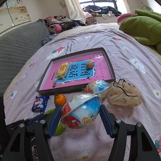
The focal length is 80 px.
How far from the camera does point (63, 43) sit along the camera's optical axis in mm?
626

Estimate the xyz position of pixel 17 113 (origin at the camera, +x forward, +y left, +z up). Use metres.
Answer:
(0.244, 0.300, -0.146)

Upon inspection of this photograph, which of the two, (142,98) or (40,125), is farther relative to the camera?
(142,98)

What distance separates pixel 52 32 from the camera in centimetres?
138.4

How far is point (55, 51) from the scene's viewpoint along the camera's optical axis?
1.851ft

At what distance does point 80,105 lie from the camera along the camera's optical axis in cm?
9.7

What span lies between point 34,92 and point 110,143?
1.167ft

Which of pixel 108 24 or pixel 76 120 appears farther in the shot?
pixel 108 24

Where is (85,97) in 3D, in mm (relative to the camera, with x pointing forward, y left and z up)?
(106, -7, -24)

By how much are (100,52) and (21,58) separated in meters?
0.911

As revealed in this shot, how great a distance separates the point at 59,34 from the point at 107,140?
5.172 feet

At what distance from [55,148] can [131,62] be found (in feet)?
1.320

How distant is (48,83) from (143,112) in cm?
36.4

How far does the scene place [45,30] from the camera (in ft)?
4.070

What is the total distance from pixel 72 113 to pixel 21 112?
313 millimetres

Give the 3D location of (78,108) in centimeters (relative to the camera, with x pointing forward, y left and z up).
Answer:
(9.5, 0.3, -3.7)

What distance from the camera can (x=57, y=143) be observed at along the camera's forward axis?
0.137 metres

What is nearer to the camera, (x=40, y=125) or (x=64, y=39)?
(x=40, y=125)

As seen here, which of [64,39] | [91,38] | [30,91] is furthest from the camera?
[64,39]

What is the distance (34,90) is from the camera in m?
0.313

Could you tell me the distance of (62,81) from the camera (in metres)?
0.305

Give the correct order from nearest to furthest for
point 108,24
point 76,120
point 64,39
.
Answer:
point 76,120, point 64,39, point 108,24

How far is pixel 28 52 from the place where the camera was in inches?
32.61
